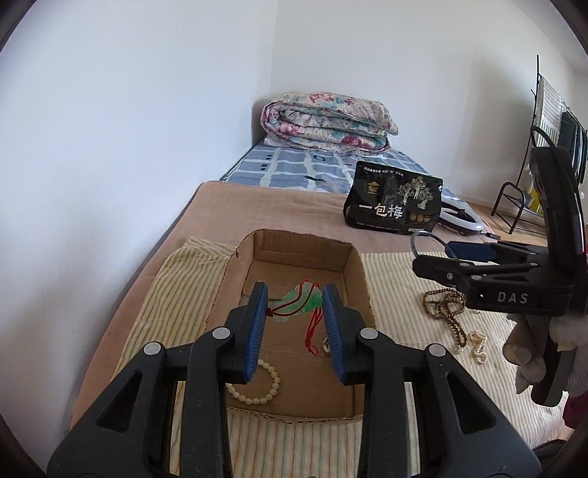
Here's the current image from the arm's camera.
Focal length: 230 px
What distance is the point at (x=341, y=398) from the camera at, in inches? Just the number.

8.2

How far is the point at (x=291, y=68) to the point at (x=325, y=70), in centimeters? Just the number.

23.6

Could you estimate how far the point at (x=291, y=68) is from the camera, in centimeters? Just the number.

127.1

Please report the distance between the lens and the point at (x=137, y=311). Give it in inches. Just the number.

10.5

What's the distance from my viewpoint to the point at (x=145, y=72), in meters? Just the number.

0.245

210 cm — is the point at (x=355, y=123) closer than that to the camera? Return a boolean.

True

